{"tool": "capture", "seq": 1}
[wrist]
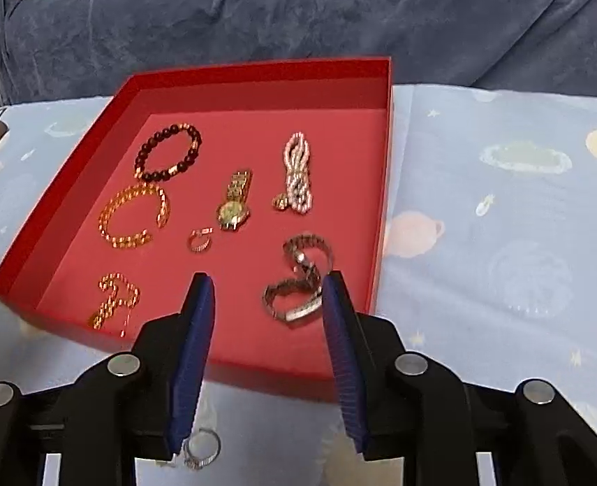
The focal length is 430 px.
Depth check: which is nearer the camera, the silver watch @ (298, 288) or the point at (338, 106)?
The silver watch @ (298, 288) is nearer the lens.
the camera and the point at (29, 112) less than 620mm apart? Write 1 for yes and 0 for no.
1
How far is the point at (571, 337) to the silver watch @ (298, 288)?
That's roughly 164mm.
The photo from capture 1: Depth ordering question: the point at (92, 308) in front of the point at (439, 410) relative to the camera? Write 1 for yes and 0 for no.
0
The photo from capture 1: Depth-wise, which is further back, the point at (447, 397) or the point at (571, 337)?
The point at (571, 337), by depth.
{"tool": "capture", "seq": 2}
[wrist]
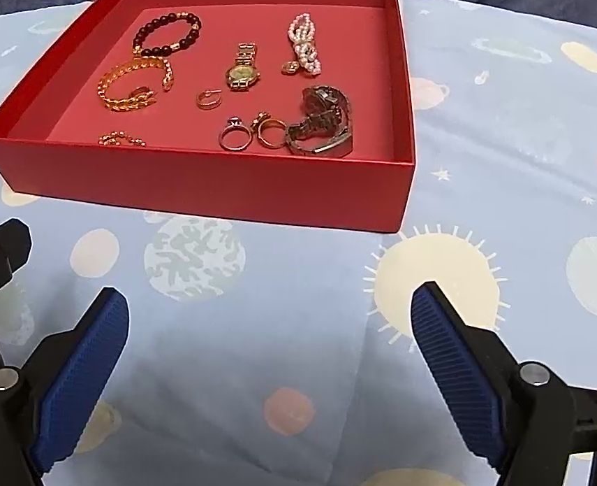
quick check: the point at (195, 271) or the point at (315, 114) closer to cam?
The point at (195, 271) is closer.
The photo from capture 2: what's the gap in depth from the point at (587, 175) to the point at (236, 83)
Just about 50mm.
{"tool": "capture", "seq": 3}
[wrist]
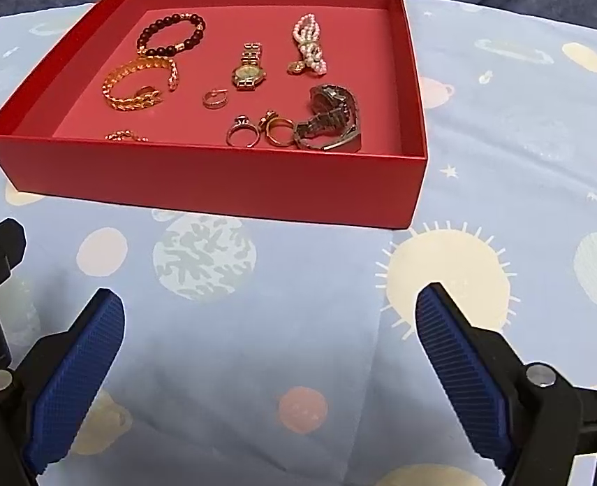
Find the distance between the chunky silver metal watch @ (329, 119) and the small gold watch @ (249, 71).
I'd say 83mm.
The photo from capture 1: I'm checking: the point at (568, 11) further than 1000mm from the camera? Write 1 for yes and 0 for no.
0
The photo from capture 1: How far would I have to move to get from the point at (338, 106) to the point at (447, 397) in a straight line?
Looks like 303mm.
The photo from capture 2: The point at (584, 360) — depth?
Roughly 165mm.
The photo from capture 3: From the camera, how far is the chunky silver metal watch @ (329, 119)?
About 236mm from the camera.
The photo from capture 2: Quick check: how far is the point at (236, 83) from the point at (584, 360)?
Estimated: 264mm.
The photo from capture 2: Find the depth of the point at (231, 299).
195mm, roughly.
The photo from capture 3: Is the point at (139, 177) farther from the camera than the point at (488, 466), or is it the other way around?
Looks like the point at (139, 177).
